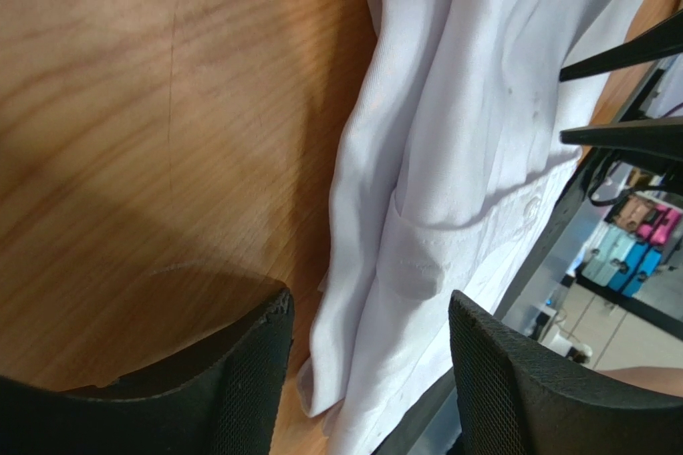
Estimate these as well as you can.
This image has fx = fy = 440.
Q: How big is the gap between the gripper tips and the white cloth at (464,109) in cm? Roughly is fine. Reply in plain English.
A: That's about 7 centimetres.
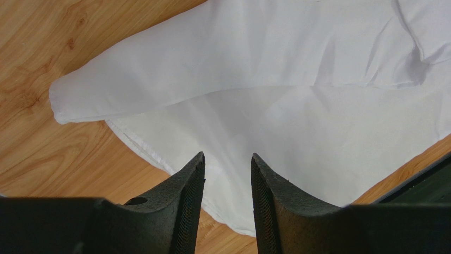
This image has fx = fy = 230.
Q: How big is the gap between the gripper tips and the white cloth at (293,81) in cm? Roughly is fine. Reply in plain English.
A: That's about 15 centimetres.
